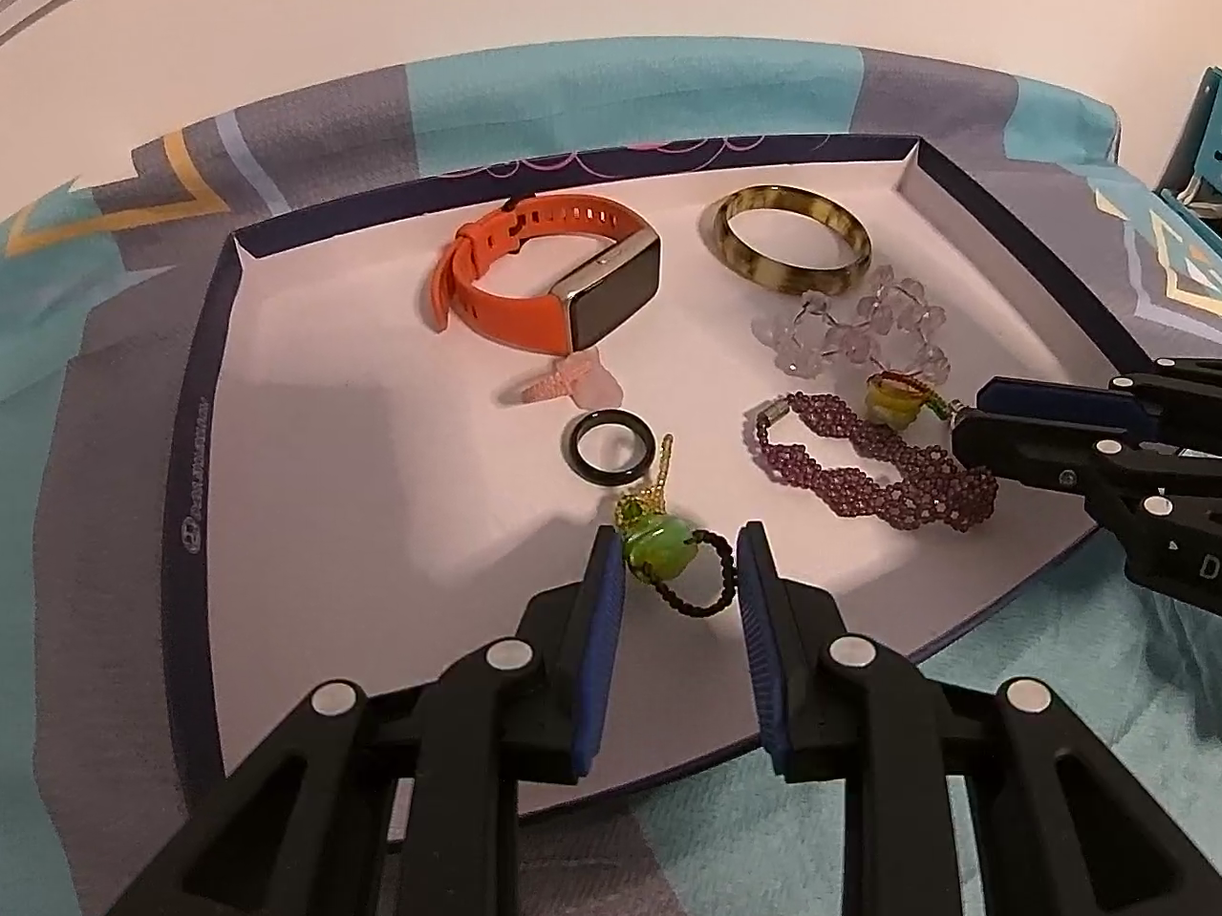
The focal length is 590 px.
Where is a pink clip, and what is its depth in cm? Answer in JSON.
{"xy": [579, 377], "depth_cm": 16.2}
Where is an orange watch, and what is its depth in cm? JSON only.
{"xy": [611, 287], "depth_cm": 16.6}
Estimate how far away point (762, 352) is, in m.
0.181
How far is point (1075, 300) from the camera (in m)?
0.193
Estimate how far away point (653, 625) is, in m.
0.124
